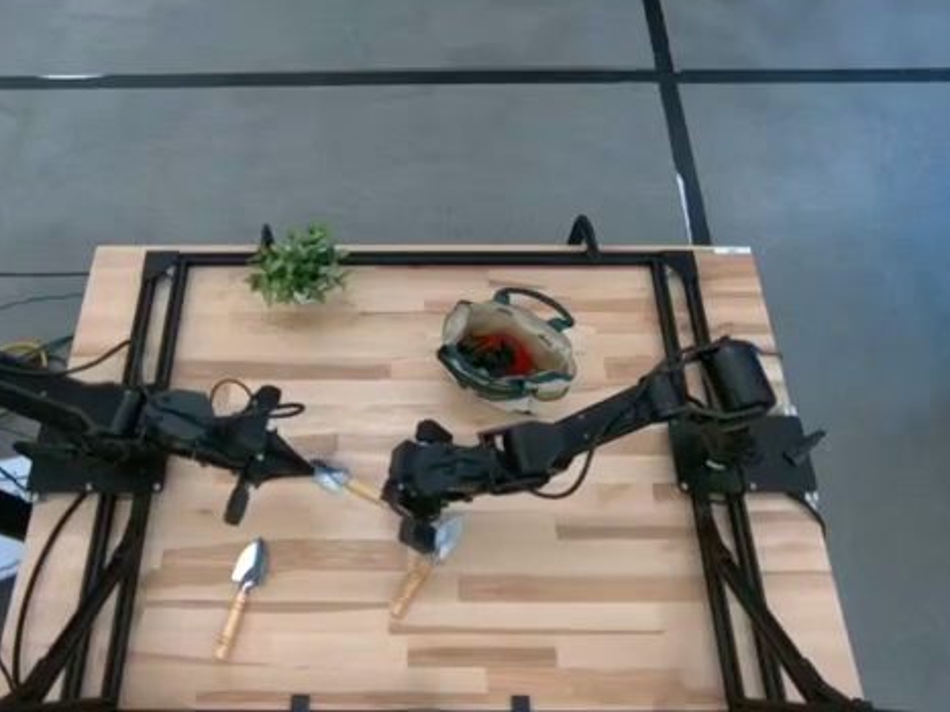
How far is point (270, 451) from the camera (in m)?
0.869
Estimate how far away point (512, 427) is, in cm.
80.9
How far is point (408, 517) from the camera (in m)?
0.848
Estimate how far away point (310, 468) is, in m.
0.874
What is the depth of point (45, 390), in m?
0.768
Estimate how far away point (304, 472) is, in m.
0.869
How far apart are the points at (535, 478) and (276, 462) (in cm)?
33.2
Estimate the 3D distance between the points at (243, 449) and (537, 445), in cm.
35.6
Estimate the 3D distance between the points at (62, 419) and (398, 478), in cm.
45.8
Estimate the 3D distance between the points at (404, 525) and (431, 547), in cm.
4.7
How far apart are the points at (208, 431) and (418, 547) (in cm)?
30.8
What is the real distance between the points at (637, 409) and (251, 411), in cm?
45.0
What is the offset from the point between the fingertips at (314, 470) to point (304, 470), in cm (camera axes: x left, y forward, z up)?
1.2, -1.3, 0.3
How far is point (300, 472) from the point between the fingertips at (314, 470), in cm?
2.2
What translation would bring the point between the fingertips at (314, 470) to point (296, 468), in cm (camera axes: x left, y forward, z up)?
2.2, -1.8, 0.6
